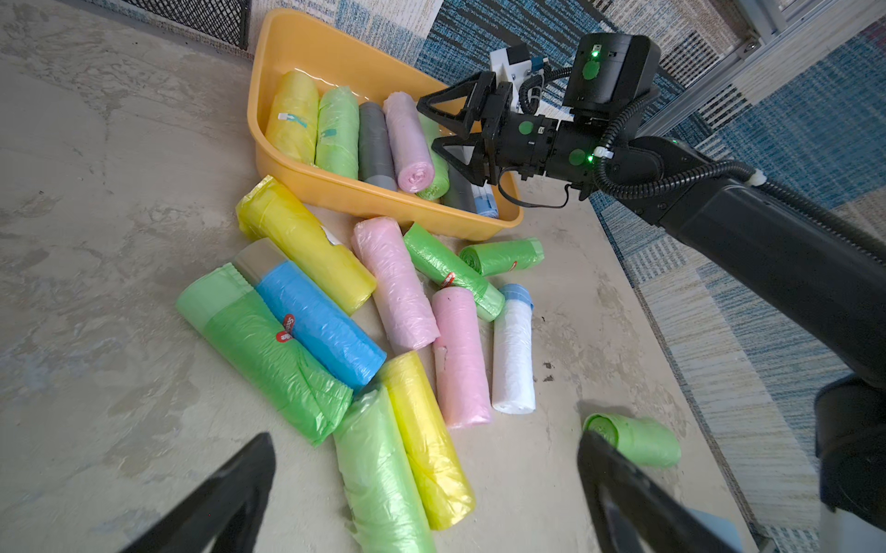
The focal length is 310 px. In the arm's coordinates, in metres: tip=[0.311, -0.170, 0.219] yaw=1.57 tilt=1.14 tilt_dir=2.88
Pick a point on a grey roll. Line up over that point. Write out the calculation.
Grey roll: pixel (377, 144)
Where the gripper would land: (299, 474)
Gap right in the image: about 0.006 m
Gap up in the image: about 0.310 m
Image right, in the arm's axes = (cos(yaw), sin(yaw)) = (cos(1.57), sin(1.57)) = (0.001, 1.000)
Image up, in the arm's axes = (-sin(yaw), cos(yaw)) = (-1.000, 0.001)
Move = gap right * image right + gap up * image up = 0.006 * (0.001, 1.000) + 0.310 * (-1.000, 0.001) = (-0.310, 0.006) m
Goal = tip + move = (0.311, -0.170) + (-0.310, 0.006) = (0.001, -0.164) m
Length of the move = sqrt((-0.310)^2 + 0.006^2) = 0.310 m
Lined up before moving (within 0.02 m)? 0.310 >= 0.02, so no
